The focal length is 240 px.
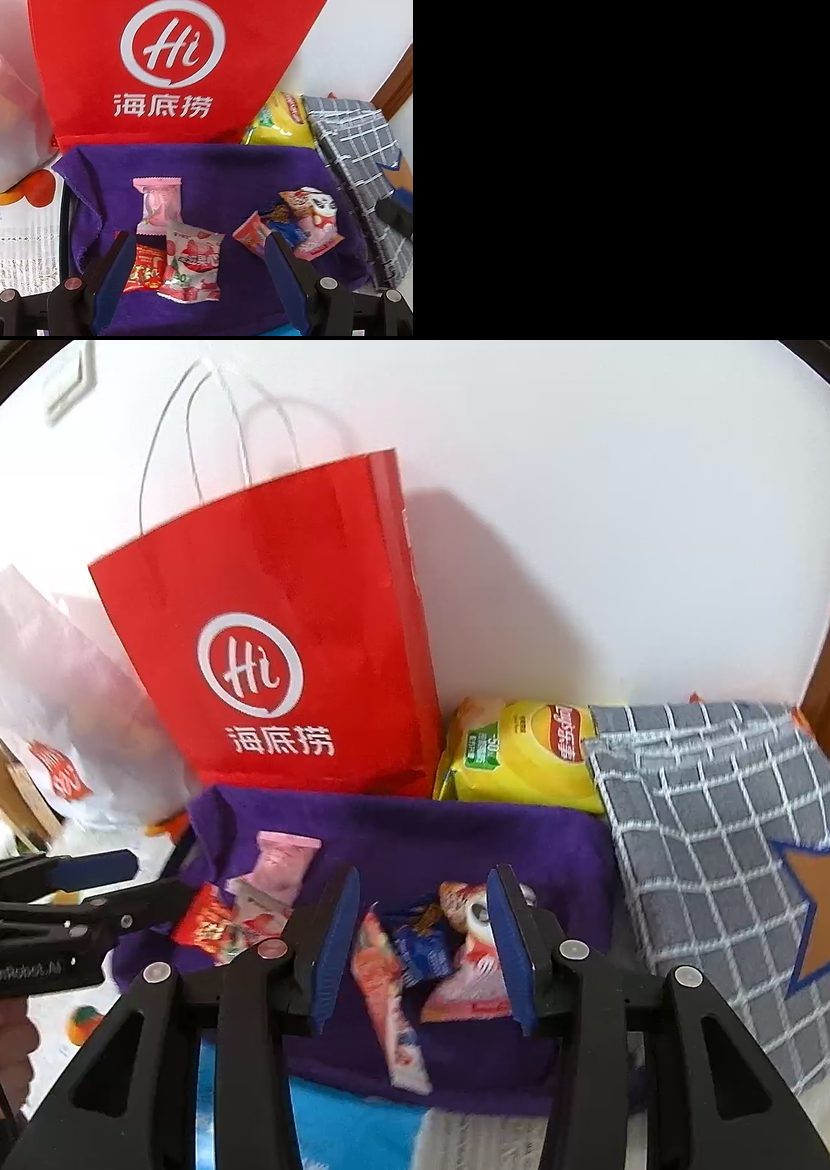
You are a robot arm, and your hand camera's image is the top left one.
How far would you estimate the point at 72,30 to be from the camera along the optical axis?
133mm

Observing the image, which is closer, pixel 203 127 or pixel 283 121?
pixel 203 127

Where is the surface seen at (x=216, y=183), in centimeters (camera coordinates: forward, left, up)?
(28.8, -1.1, -1.9)

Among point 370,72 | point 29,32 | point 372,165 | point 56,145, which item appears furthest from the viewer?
point 370,72

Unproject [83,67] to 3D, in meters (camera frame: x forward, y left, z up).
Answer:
(0.163, 0.099, 0.082)

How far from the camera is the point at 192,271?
0.192 m

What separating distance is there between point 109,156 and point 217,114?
0.124 metres

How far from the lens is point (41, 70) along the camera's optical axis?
0.148 meters

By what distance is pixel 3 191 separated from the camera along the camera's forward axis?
7.96 inches

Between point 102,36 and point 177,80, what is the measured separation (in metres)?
0.078

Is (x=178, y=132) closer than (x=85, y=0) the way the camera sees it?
No

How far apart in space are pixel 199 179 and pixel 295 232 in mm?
127

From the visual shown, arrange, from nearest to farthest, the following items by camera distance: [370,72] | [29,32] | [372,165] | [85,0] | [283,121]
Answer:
[85,0] < [29,32] < [283,121] < [372,165] < [370,72]

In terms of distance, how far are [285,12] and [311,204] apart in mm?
195

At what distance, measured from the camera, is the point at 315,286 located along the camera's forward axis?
0.071m

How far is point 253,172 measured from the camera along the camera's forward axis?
0.309m

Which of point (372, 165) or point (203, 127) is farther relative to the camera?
point (372, 165)

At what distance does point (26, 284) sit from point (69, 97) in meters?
0.185

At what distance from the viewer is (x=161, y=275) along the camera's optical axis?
7.38 inches

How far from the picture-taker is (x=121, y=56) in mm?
168

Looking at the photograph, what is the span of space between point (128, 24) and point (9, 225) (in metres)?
0.230

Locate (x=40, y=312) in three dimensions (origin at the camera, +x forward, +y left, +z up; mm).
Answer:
(58, 58, -50)

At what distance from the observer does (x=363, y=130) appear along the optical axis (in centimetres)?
39.4
